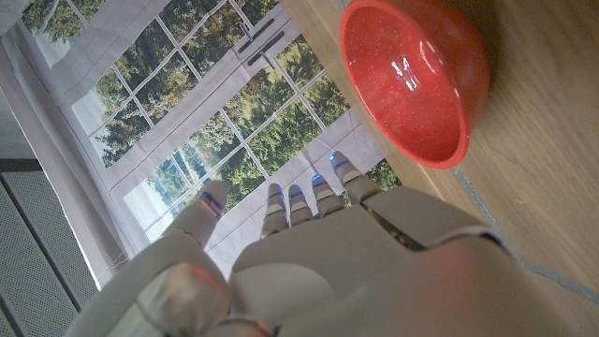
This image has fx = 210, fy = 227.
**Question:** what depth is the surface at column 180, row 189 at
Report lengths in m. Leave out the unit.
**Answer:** 0.610

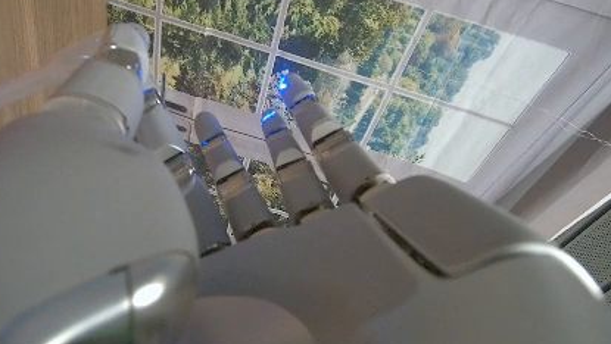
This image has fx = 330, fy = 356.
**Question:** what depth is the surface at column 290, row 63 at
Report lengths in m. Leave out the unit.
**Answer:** 0.534

